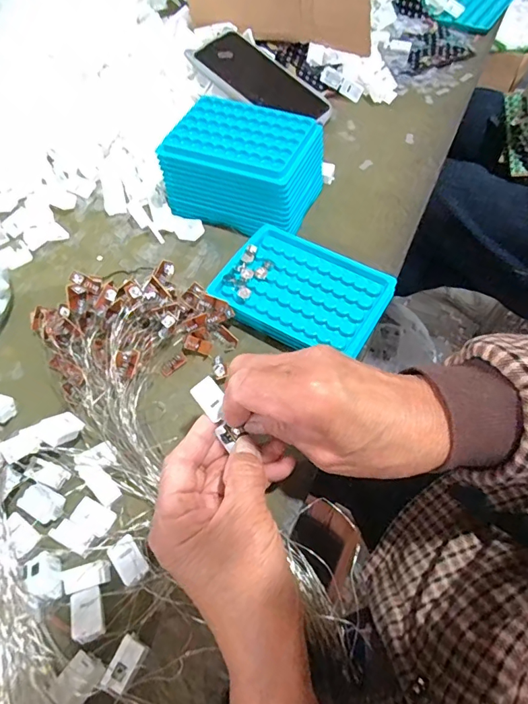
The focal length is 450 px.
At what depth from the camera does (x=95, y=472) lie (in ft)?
1.01

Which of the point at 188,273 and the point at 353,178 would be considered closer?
the point at 188,273

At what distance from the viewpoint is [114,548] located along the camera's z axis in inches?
11.09

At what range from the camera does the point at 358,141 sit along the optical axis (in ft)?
1.65

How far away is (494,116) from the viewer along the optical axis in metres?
0.65

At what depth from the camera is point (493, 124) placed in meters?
0.65

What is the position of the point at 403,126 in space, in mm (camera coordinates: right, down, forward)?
(162, -261, 516)

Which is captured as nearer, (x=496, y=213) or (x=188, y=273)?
(x=188, y=273)

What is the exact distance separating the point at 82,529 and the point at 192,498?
0.09 meters

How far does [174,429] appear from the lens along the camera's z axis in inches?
13.23

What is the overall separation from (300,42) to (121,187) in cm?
29.4

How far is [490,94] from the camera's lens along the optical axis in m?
0.67

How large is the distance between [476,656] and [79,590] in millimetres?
251

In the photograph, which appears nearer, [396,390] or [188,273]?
[396,390]

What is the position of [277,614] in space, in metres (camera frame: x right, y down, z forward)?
(0.007, 0.131, 0.222)

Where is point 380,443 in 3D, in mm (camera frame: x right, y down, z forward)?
(61, 48, 233)

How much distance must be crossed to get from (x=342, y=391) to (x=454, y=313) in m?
1.10

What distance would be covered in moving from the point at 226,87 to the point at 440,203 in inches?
12.71

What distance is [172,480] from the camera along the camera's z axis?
259mm

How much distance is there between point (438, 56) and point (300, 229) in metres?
0.35

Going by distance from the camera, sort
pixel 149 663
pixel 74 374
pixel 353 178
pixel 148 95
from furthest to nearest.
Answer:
pixel 148 95 → pixel 353 178 → pixel 74 374 → pixel 149 663

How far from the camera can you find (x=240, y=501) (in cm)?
24.5

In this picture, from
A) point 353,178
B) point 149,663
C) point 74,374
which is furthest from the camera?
point 353,178
